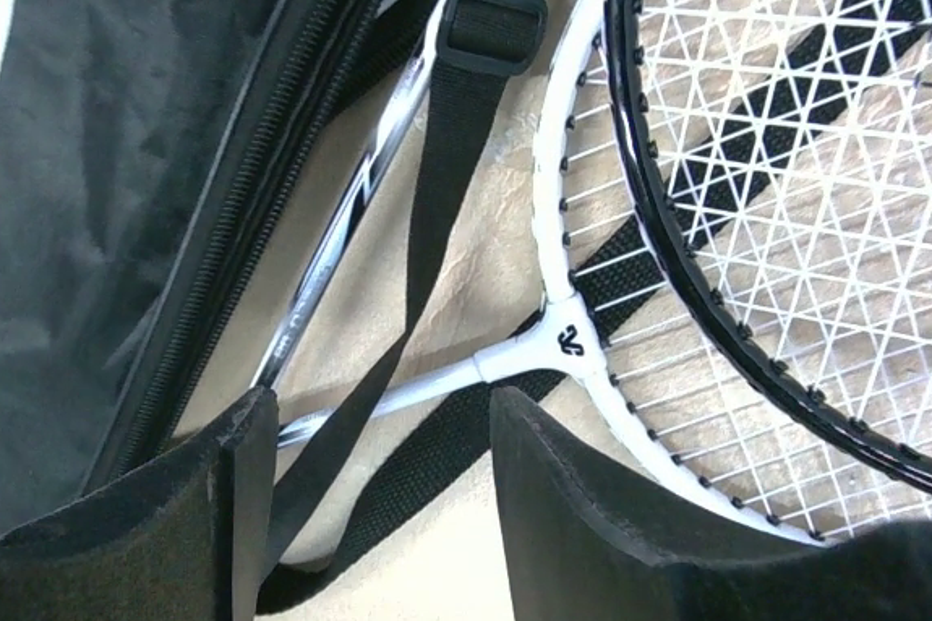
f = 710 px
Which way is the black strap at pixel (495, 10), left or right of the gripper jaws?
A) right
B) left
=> A) right
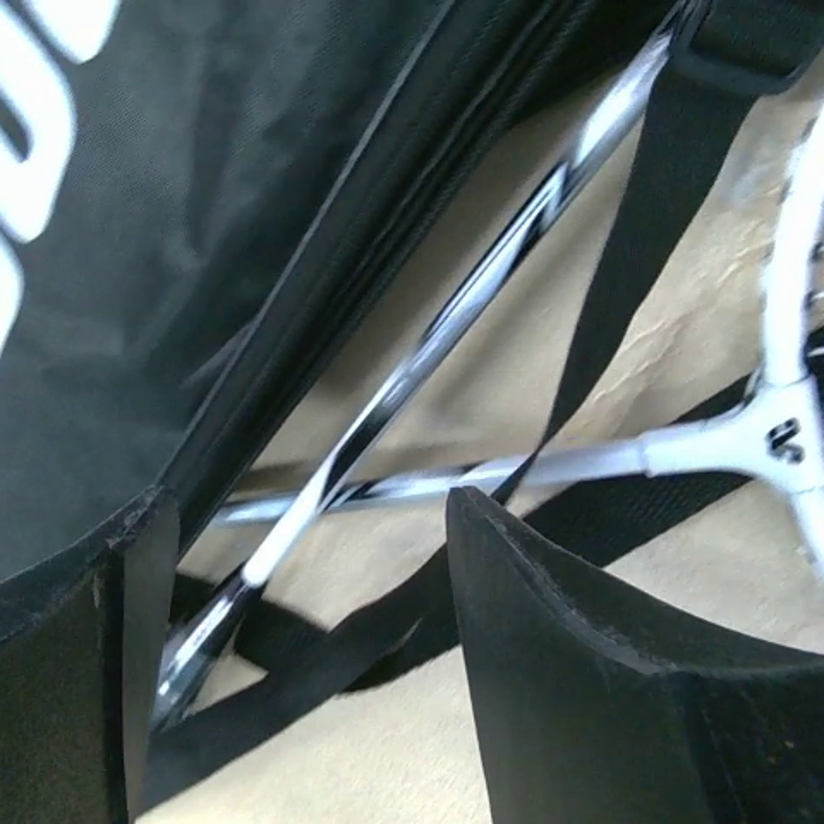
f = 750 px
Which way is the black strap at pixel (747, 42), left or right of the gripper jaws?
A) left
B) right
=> B) right
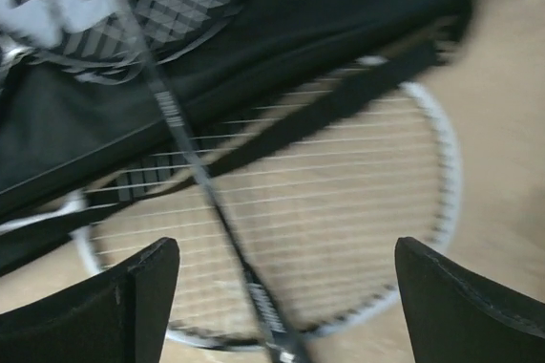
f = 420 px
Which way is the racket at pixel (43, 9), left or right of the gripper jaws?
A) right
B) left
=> B) left
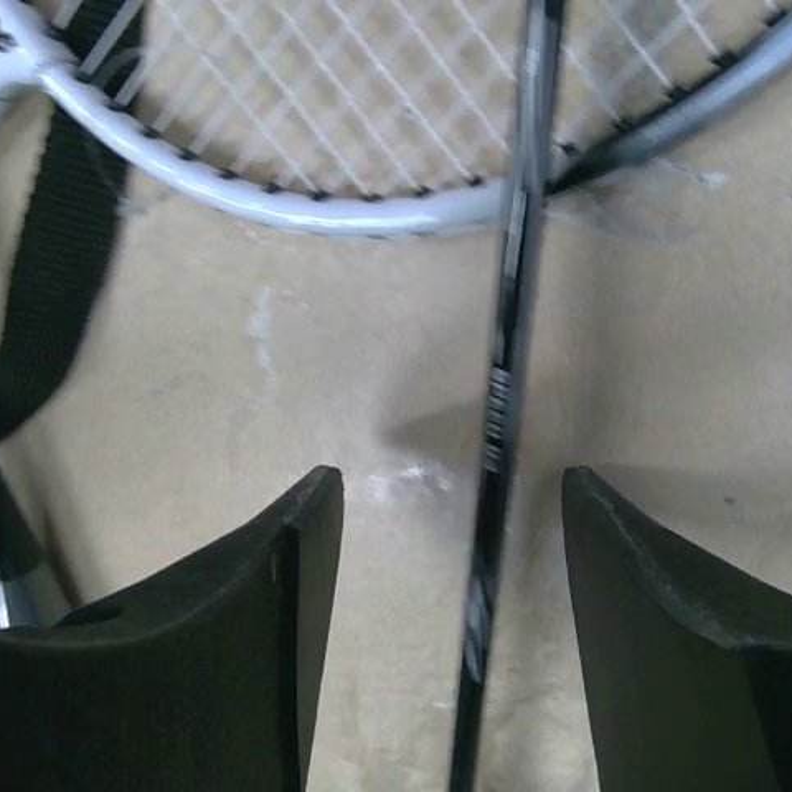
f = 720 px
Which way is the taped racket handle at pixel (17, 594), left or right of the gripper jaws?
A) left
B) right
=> A) left
